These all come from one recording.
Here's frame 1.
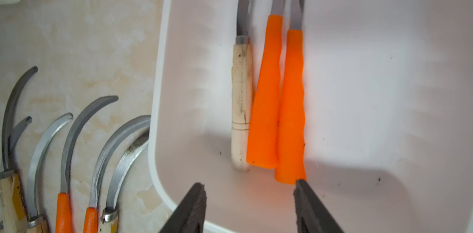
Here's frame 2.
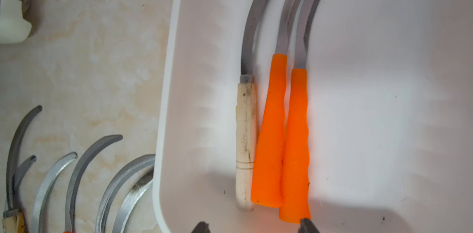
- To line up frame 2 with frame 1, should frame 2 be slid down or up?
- Up
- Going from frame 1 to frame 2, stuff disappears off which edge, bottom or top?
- Bottom
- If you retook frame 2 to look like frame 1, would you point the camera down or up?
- Down
